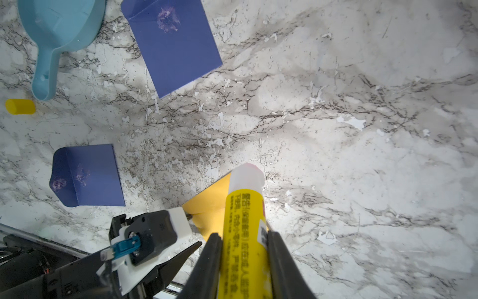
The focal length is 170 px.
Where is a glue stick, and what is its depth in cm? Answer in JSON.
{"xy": [244, 278], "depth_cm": 6.2}
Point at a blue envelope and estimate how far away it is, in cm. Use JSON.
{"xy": [170, 25], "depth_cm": 23.3}
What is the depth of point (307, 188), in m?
0.235
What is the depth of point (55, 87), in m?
0.261
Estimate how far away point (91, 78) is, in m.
0.274
